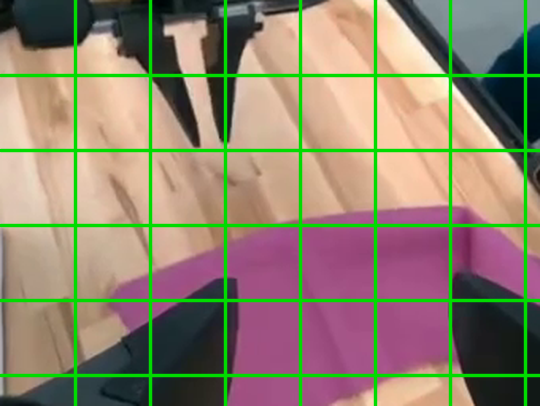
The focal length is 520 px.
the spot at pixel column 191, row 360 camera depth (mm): 74
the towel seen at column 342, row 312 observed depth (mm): 362
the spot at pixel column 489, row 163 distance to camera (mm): 405
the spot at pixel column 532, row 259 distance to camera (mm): 331
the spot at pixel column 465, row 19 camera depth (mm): 1546
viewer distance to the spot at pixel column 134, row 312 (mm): 387
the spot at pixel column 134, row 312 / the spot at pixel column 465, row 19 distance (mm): 1498
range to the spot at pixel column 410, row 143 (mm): 425
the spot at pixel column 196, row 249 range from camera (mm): 408
